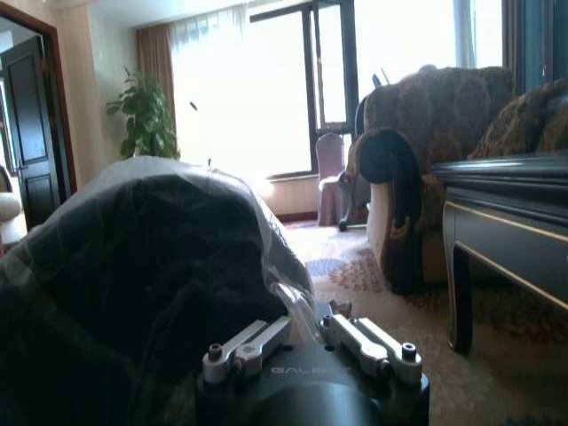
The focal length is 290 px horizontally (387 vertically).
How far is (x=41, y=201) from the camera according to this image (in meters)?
3.547

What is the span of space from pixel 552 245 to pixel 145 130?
3749mm

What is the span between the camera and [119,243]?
0.198 metres

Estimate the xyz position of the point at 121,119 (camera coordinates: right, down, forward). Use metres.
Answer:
(-2.113, -0.963, 3.689)

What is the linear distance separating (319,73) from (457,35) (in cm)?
170.7

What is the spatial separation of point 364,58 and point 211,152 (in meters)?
2.350

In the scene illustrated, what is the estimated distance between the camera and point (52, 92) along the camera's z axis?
339.5 centimetres

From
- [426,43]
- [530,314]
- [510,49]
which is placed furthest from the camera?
[426,43]

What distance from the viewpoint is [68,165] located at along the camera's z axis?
341.3 centimetres

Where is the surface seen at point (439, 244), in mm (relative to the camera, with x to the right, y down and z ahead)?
(753, 91, 1413)

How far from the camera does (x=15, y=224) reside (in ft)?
13.457

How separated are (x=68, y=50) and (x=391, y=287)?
4040 mm

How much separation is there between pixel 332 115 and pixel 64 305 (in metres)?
4.082

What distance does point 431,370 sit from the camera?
93.5 cm

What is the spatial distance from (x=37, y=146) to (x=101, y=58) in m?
1.110

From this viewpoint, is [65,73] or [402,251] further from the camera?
[65,73]

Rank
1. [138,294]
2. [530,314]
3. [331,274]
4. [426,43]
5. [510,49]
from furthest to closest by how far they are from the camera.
[426,43] → [510,49] → [331,274] → [530,314] → [138,294]

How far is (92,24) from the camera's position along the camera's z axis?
11.142 feet

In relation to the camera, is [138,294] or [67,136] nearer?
[138,294]

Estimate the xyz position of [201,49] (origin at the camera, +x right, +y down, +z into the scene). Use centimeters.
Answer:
(-122.0, -183.2, 413.4)

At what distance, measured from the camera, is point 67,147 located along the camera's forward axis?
3.408 metres

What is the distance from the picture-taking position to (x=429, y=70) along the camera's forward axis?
1929mm
